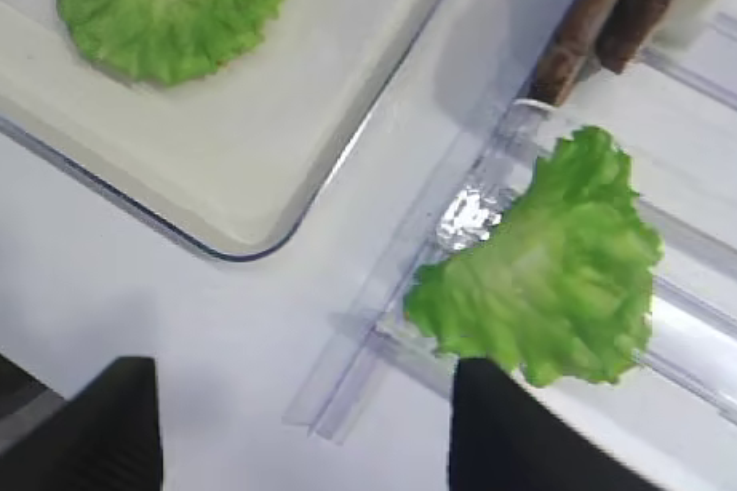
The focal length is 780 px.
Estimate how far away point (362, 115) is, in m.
0.370
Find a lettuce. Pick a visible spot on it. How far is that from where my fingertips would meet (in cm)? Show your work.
Where the fingertips would meet: at (308, 396), depth ≈ 12.2 cm
Lettuce: at (547, 299), depth ≈ 28.7 cm
Forward = object depth - fingertip depth = 28.7 - 12.2 = 16.5 cm
Right of the fingertips ≈ 8.7 cm
Down from the fingertips ≈ -0.2 cm
Distance = sqrt(forward^2 + right^2 + down^2) = sqrt(16.5^2 + 8.7^2 + (-0.2)^2) = 18.7 cm
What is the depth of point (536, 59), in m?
0.364
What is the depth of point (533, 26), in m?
0.366
